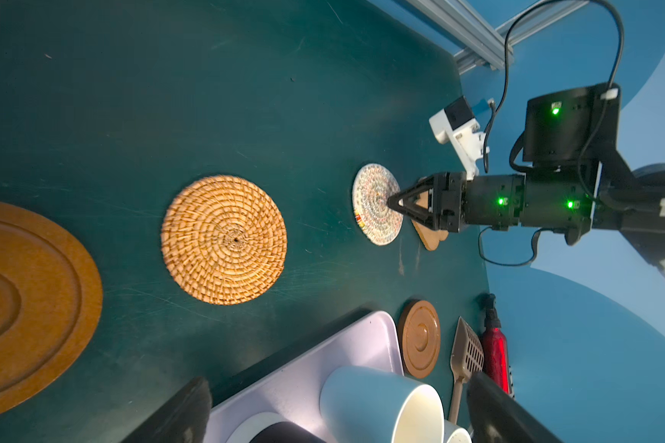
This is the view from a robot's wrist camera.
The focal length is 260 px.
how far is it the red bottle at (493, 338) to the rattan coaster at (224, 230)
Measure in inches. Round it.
Around 22 inches
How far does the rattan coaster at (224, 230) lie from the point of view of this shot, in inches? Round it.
Around 9 inches
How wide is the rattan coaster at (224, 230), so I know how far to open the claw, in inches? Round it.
Around 4 inches
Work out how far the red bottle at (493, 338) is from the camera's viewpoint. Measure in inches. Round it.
Around 21 inches
